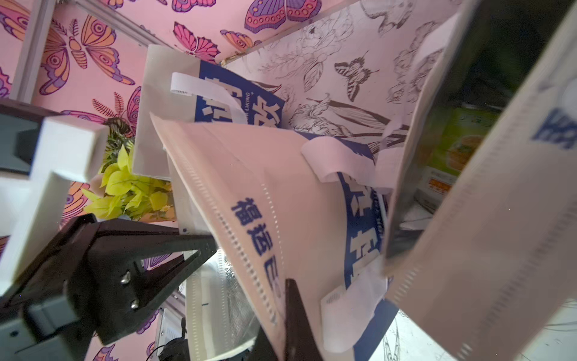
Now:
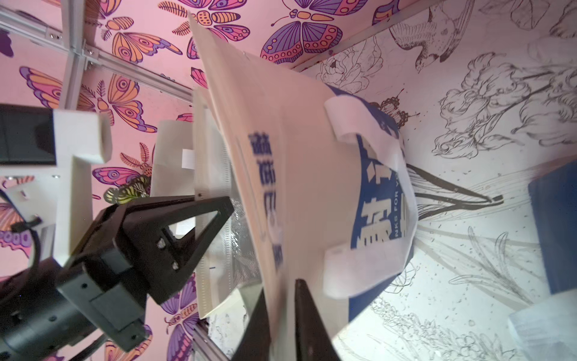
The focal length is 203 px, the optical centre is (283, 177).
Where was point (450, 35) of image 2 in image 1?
[405, 7]
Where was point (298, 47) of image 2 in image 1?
[282, 13]
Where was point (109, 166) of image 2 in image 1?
[79, 111]
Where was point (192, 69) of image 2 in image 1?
[175, 23]
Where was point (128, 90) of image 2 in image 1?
[103, 36]
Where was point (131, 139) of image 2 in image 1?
[106, 87]
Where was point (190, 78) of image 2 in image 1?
[172, 34]
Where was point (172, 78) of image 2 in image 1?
[153, 32]
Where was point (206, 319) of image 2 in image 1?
hidden
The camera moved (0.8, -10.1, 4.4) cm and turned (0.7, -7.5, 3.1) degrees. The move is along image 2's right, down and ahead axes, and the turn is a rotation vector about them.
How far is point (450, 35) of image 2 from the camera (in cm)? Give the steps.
In image 1: (405, 7)
Lens distortion: small, but non-square pixels can throw off triangulation
Estimated depth ≈ 29.3 cm
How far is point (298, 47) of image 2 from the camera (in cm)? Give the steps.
In image 1: (282, 13)
Lens distortion: small, but non-square pixels can throw off triangulation
Estimated depth ≈ 47.0 cm
